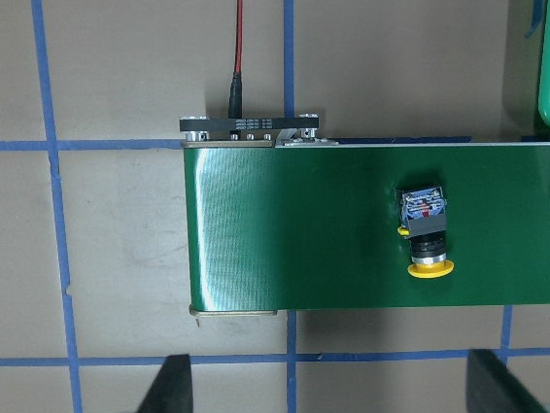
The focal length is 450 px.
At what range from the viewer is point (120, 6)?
43.6cm

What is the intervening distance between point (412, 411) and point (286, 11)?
463 mm

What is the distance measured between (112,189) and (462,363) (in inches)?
17.02

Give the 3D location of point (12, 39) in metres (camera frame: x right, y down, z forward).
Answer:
(-0.255, -0.163, 0.443)

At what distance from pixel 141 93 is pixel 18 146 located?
0.137m

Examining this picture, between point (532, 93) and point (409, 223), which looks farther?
point (532, 93)

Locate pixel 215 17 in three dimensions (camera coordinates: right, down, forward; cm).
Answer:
(-5.8, -18.3, 43.7)

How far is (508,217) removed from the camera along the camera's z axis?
0.402m

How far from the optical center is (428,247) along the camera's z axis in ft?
1.288

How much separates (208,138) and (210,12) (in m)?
0.131

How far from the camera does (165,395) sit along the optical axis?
121 millimetres

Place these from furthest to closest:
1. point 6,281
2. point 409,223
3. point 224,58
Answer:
point 6,281 → point 224,58 → point 409,223

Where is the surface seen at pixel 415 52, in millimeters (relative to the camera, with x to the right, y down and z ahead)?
(140, -153, 442)

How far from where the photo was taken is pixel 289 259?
40.9cm

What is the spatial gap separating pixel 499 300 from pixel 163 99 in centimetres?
37.8

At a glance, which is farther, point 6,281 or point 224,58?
point 6,281

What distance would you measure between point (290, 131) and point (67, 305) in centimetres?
30.9

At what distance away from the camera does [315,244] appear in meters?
0.407

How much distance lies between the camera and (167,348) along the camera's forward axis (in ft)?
1.669

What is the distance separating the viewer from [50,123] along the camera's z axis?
0.459 metres

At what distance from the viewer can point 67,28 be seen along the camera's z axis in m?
0.440

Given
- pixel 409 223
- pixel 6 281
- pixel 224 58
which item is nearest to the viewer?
pixel 409 223

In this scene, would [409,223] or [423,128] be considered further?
[423,128]
